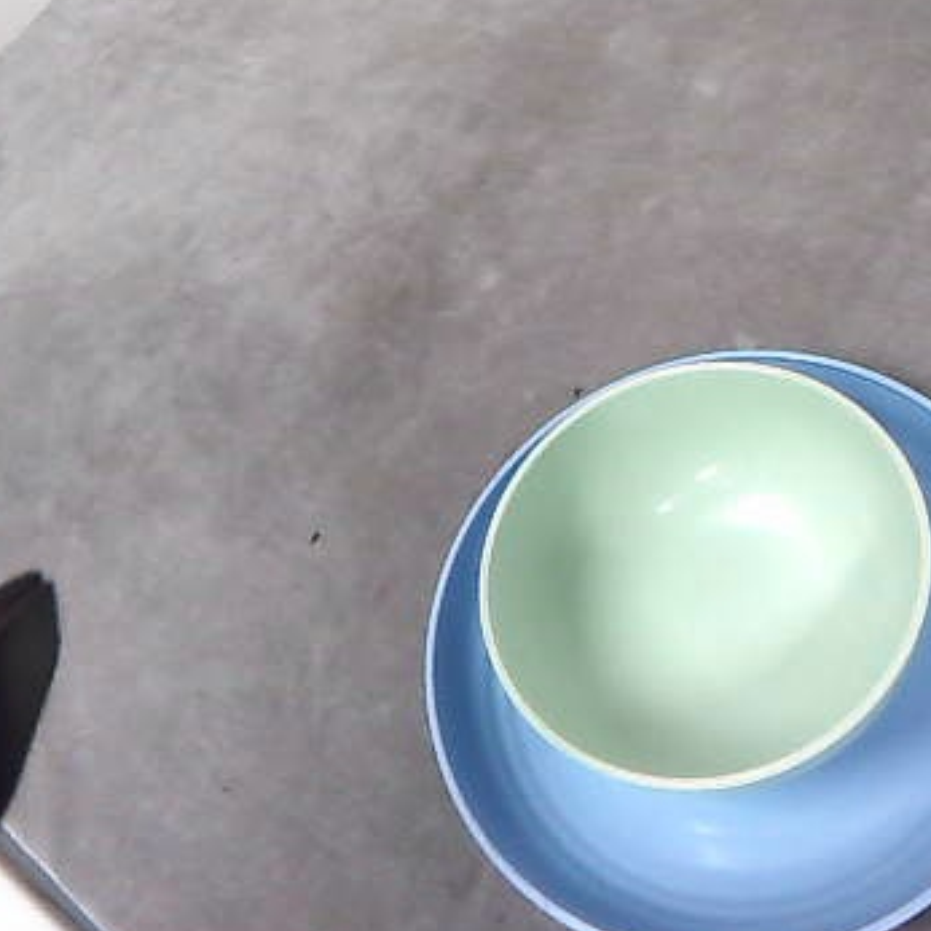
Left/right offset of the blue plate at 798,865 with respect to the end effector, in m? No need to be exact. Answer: Right by 0.08 metres
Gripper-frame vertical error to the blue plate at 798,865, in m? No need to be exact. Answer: Down by 0.20 metres
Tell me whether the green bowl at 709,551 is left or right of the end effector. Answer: Right
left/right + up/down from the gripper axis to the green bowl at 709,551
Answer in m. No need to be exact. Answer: Right by 0.07 metres; down by 0.15 metres
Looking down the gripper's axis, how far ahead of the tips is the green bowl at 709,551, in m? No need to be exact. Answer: Approximately 0.25 metres
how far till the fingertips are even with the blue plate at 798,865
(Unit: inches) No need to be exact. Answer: Approximately 6 inches
